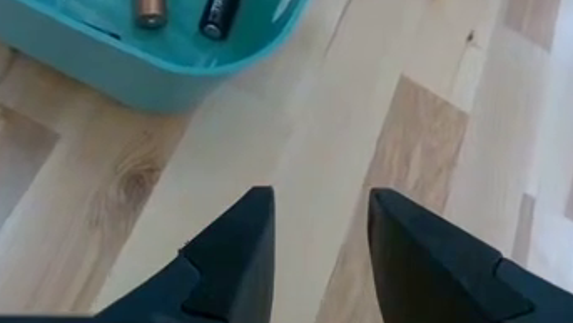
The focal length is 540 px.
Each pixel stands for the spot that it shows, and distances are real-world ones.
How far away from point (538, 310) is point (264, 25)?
182 mm

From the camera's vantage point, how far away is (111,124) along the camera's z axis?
0.227 meters

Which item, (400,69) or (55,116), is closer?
(55,116)

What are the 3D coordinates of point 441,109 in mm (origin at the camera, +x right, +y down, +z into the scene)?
(84, -28, 295)

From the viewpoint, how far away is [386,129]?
0.911 ft

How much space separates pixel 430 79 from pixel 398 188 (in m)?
0.068

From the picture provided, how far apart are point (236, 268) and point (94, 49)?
0.117m

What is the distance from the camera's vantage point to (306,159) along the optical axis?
25.6 cm

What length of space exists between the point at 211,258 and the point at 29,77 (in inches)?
7.07

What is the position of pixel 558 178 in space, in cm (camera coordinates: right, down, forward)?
(15.5, 0.9, 31.3)

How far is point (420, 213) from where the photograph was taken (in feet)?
0.305

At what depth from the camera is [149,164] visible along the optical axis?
229 mm

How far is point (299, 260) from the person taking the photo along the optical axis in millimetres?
243

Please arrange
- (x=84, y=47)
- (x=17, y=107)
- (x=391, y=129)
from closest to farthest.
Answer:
(x=84, y=47) → (x=17, y=107) → (x=391, y=129)

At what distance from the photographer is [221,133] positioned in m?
0.244

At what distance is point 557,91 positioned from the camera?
0.331 metres

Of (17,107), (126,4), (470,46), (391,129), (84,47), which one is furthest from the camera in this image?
(470,46)

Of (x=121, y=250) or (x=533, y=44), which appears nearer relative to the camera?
(x=121, y=250)

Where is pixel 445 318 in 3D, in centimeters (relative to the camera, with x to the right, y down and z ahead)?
(2.0, 2.0, 7.2)

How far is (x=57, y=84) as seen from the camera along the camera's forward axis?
0.730 ft

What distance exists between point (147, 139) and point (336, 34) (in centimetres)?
11.5

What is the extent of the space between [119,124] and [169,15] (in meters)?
0.056

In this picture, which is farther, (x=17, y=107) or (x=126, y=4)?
(x=126, y=4)
